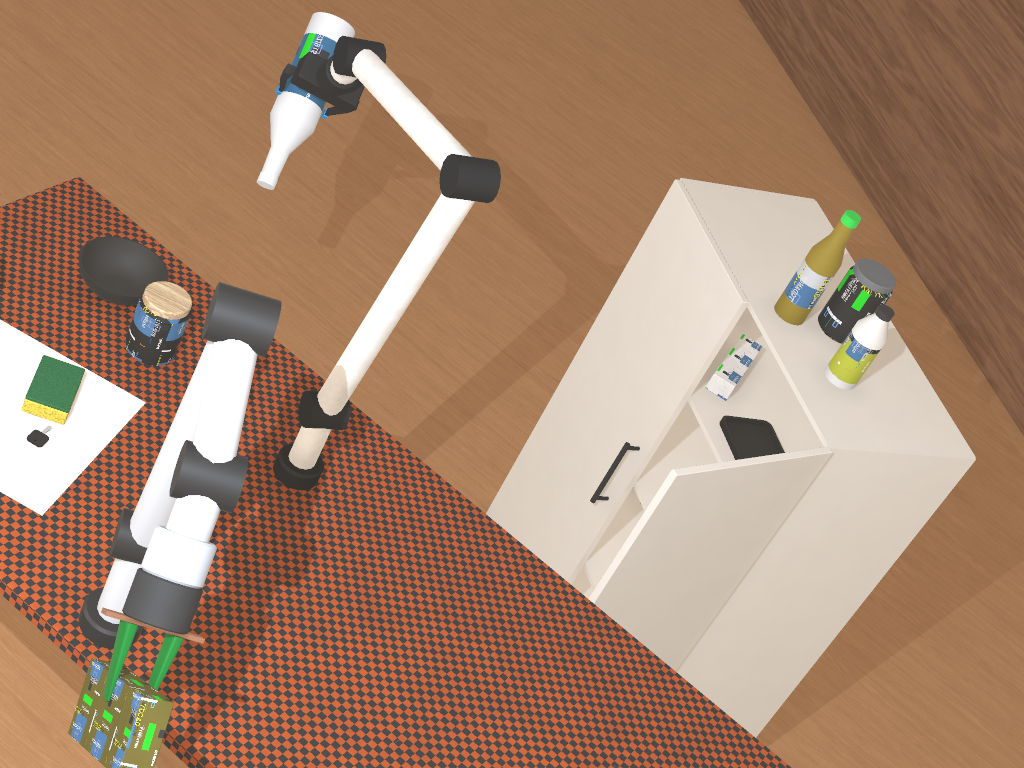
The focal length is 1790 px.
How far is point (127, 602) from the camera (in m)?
1.99
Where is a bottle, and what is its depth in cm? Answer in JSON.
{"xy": [298, 102], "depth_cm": 287.1}
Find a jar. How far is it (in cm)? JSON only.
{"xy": [158, 323], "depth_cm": 279.6}
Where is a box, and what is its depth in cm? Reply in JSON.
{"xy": [120, 719], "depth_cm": 194.2}
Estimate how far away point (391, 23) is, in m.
5.40
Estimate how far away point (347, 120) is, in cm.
491.5
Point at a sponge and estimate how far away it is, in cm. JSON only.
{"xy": [53, 389], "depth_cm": 268.4}
